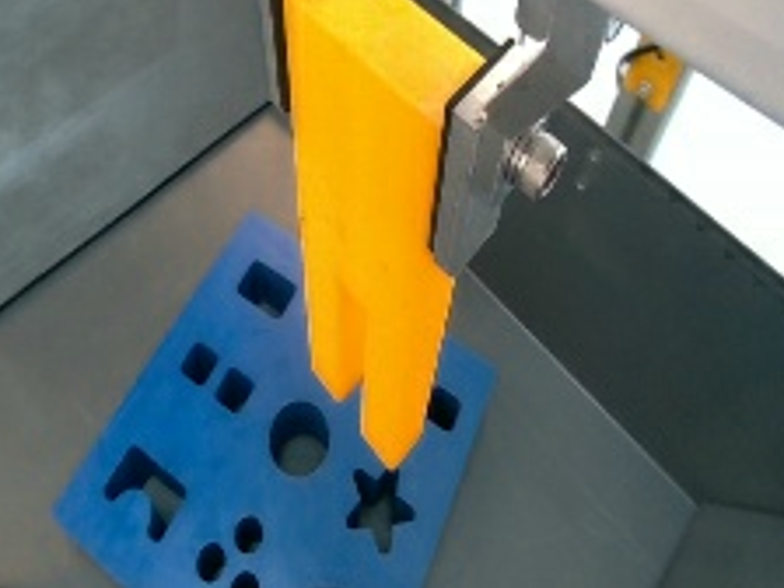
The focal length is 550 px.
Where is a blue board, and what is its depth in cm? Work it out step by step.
Position in the image: (194, 407)
Edges: (136, 385), (424, 571)
Apparent span = sqrt((424 - 136)^2 + (571 - 385)^2) = 343 px
Actual span ≈ 22.6 cm
Depth = focal length * actual span / apparent span = 550 * 22.6 / 343 = 36.2 cm
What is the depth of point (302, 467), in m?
0.42
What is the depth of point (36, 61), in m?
0.49
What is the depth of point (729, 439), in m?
0.39
